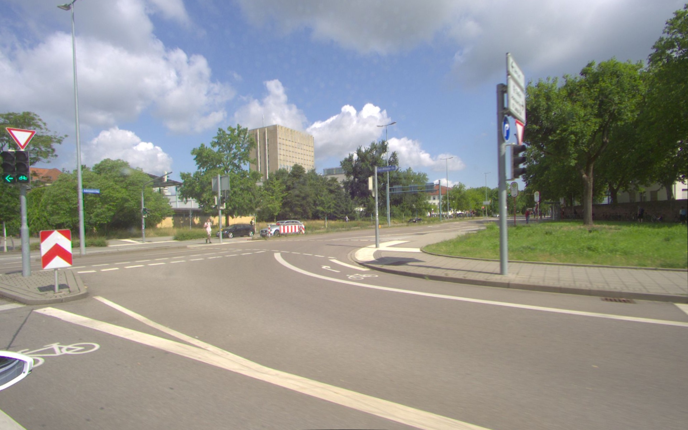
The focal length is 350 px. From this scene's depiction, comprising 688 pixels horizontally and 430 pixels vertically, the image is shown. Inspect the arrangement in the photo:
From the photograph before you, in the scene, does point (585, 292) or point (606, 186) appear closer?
point (585, 292)

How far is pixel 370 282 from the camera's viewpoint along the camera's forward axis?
8.78 meters

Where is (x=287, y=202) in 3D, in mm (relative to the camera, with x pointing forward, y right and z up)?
(65833, -10547, 3502)

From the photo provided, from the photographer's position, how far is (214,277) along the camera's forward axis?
9.52 metres

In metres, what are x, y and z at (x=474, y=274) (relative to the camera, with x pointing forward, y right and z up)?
(9.09, 3.36, -1.32)

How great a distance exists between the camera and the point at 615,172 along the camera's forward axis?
36444 mm

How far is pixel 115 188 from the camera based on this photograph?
112 feet

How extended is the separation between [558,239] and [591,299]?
8574 millimetres

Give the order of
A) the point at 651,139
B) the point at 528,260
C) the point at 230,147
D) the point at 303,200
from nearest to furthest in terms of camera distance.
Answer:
the point at 528,260 → the point at 651,139 → the point at 230,147 → the point at 303,200

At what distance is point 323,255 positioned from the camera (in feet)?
46.2

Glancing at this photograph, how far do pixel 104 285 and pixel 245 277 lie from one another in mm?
3288

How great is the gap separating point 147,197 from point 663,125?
50970 mm

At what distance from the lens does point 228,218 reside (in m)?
53.9

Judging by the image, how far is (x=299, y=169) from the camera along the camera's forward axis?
65748 millimetres

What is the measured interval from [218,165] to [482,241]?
145 ft

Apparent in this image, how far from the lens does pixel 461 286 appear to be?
8295 mm

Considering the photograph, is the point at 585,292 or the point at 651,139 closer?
the point at 585,292

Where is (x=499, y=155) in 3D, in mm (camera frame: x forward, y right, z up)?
(8834, 3896, 1587)

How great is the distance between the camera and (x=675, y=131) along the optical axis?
101 ft

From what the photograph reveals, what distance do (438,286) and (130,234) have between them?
130 ft

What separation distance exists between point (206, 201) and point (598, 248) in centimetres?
5078

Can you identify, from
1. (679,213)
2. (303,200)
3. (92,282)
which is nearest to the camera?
(92,282)
